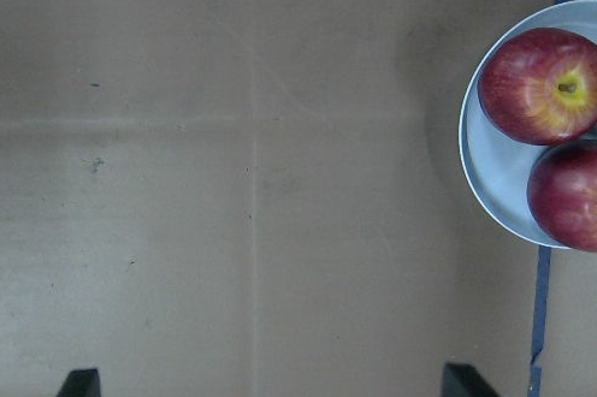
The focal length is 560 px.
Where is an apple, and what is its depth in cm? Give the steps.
Position in the image: (543, 84)
Opposite edges: (543, 28), (543, 144)
Apparent size = 144 − 28 = 116 px
Actual size ≈ 7.7 cm
Distance from the camera = focal length × actual size ÷ apparent size = 560 × 7.7 ÷ 116 = 37.2 cm
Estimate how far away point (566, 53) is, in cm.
35.4
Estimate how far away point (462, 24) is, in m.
0.42
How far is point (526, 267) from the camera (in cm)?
44.7
